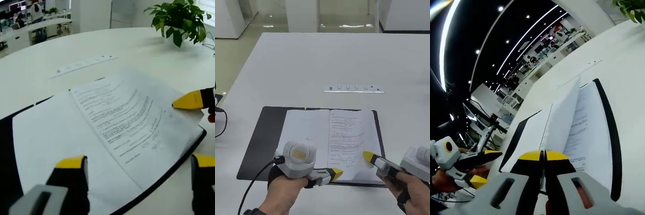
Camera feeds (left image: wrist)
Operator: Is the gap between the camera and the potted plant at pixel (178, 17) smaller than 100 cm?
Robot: yep
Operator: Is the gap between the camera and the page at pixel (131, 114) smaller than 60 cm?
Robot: yep
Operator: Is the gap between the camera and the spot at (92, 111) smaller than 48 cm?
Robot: yep
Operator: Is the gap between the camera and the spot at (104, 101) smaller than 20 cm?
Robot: nope
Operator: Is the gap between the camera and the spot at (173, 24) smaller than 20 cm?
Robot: nope
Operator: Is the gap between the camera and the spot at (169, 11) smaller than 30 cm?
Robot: nope
